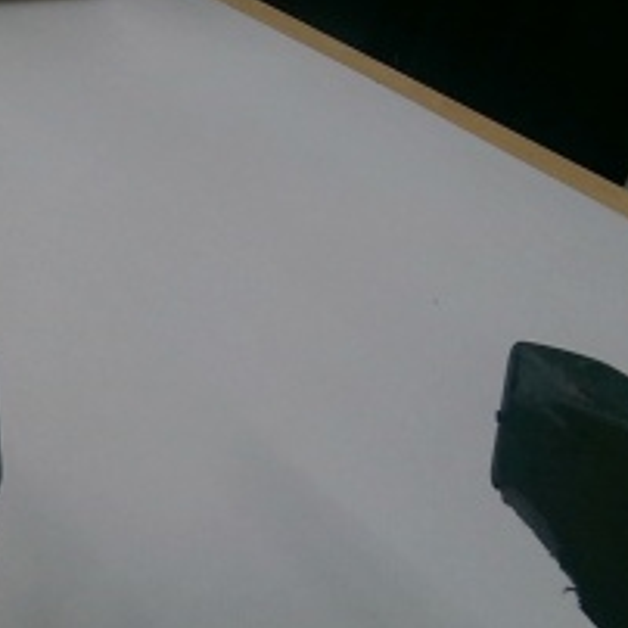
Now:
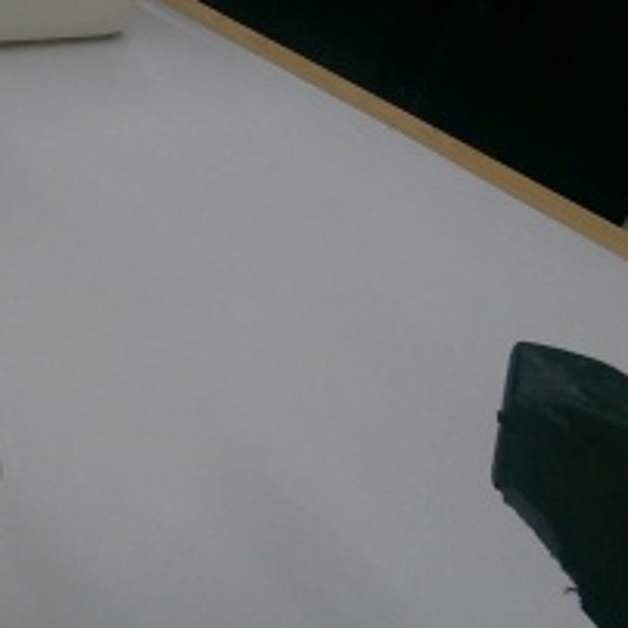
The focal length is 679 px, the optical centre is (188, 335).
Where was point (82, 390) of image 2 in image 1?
[48, 348]
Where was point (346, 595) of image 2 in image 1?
[325, 555]
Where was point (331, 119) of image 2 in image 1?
[317, 75]
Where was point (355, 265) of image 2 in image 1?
[340, 221]
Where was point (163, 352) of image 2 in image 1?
[135, 309]
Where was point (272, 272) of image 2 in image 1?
[252, 227]
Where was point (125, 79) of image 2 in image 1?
[103, 35]
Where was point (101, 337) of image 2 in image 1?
[69, 294]
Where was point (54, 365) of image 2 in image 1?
[19, 323]
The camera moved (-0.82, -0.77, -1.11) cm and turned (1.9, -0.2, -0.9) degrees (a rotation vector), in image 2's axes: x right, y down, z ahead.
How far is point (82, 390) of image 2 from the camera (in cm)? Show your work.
In image 1: (48, 348)
Lens distortion: small
Corrected for the turn = (48, 348) rotated by (-1.9, 0.2, 0.9) degrees = (50, 368)
Disparity in x = 50 - 82 = -32 px
Pixels from centre = 50 - 188 = -138 px
Depth = (focal length × move right - pixels from centre × move ahead) / disparity = (679 × (-0.82) - (-138) × (-1.11)) / (-32) = (-556.78 - 153.18) / (-32) = -709.96 / (-32) = 22.2 cm
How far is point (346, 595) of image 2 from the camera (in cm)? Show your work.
In image 1: (325, 555)
Lens distortion: small
Corrected for the turn = (325, 555) rotated by (-1.9, 0.2, 0.9) degrees = (325, 583)
Disparity in x = 325 - 346 = -21 px
Pixels from centre = 325 - 188 = 137 px
Depth = (focal length × move right - pixels from centre × move ahead) / disparity = (679 × (-0.82) - 137 × (-1.11)) / (-21) = (-556.78 - (-152.07)) / (-21) = -404.71 / (-21) = 19.3 cm
